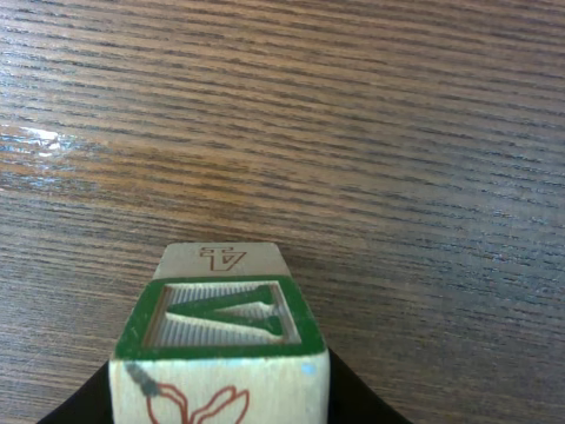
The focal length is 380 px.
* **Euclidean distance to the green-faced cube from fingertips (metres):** 0.041
